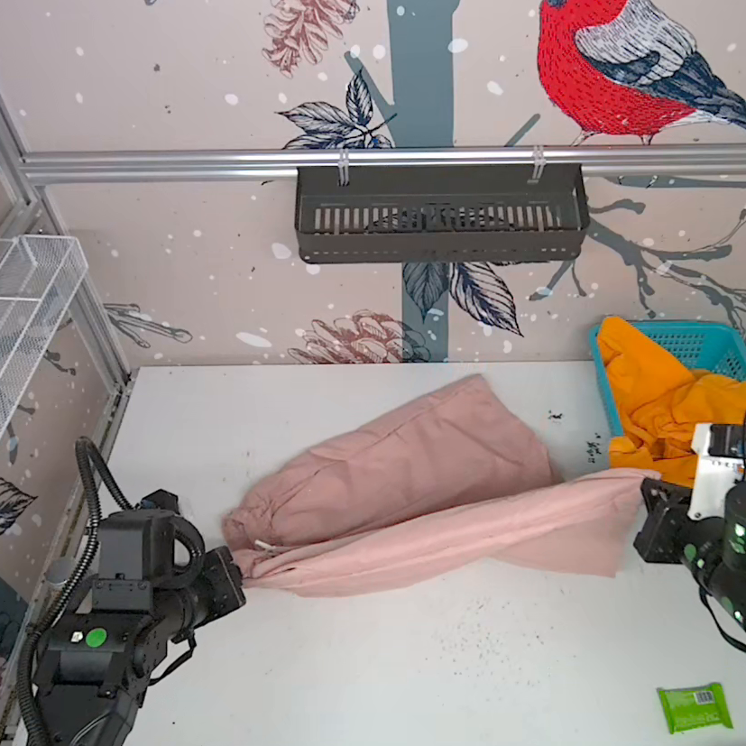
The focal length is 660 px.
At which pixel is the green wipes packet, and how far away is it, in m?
(704, 705), 0.833 m
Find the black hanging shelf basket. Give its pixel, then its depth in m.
(535, 210), 0.956 m
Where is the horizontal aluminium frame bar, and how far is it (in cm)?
(328, 165), 91.4 cm
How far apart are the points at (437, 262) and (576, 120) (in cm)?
30.3
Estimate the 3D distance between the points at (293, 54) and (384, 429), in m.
0.57
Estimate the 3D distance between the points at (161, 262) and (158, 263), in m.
0.007
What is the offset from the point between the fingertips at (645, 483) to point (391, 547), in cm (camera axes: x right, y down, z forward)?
-27.5, 7.3, 2.5
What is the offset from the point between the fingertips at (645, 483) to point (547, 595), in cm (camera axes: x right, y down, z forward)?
-5.2, 18.4, 24.1
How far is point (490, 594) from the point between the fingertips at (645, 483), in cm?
32.6
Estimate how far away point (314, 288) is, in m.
1.13
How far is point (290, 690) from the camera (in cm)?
88.0
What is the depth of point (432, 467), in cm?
107.5
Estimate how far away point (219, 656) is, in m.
0.89
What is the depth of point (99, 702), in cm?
47.7
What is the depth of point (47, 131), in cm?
92.0
